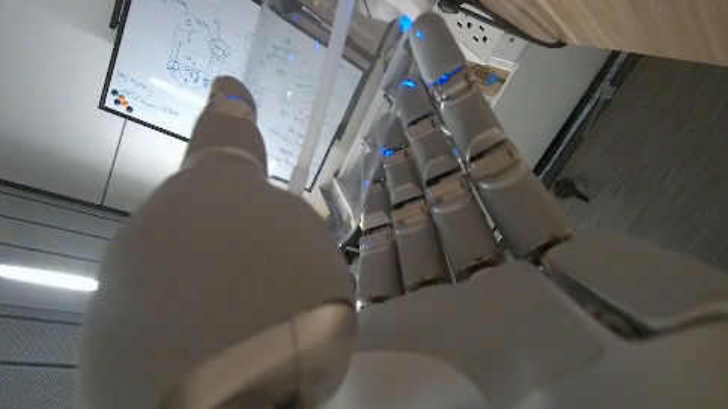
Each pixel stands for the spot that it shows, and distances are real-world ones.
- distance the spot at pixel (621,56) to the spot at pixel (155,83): 7.2 ft
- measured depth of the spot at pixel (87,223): 6.3 ft
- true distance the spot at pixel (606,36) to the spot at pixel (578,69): 4.8 ft
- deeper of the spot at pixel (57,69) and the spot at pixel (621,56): the spot at pixel (57,69)
